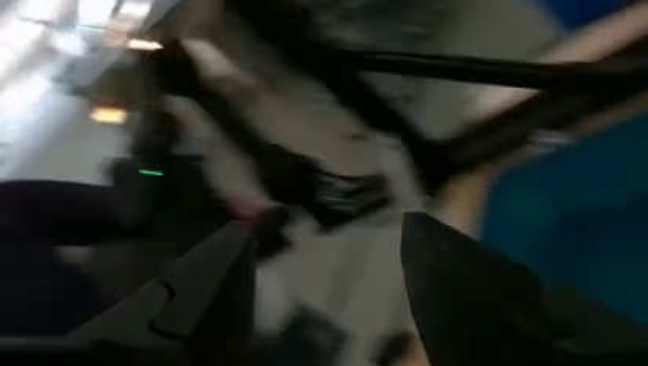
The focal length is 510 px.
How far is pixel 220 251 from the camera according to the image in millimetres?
85

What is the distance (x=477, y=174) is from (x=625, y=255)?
251 mm

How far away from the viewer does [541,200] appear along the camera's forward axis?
458 millimetres

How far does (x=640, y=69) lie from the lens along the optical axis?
0.486 meters

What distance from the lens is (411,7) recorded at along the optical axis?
3.952 meters

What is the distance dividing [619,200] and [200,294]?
438 mm

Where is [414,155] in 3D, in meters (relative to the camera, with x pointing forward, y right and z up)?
(0.646, 0.112, 0.035)

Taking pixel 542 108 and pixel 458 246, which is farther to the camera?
pixel 542 108

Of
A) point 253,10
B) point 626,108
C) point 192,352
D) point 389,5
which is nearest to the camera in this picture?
point 192,352

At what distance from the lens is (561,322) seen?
2.55 inches

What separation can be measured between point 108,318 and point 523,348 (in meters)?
0.052

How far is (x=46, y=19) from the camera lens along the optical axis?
3269mm

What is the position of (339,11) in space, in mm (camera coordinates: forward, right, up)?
(4007, 119, 1374)

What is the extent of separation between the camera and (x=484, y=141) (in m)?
0.645

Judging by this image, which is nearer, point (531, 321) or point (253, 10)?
point (531, 321)

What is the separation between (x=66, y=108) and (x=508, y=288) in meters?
4.273

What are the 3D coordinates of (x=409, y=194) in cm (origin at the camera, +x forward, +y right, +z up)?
(64.4, 10.5, -1.4)

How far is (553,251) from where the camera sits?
0.464 metres

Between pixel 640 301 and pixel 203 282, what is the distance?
1.273ft

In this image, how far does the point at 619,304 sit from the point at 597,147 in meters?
0.115

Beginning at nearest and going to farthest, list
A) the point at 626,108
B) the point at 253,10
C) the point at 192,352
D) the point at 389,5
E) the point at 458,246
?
the point at 192,352, the point at 458,246, the point at 626,108, the point at 253,10, the point at 389,5

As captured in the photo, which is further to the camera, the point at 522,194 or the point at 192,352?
the point at 522,194

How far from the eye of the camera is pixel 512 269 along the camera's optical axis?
80 mm
